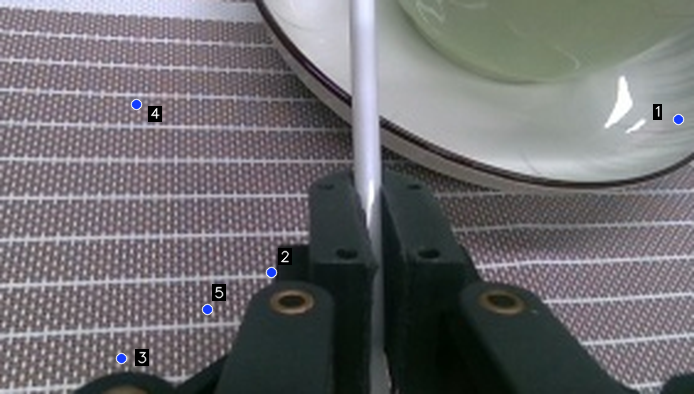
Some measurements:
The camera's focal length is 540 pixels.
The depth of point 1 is 189 mm.
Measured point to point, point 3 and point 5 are 24 mm apart.
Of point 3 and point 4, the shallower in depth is point 3.
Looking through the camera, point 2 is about 147 mm away.
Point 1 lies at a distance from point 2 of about 148 mm.
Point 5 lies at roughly 137 mm from the camera.
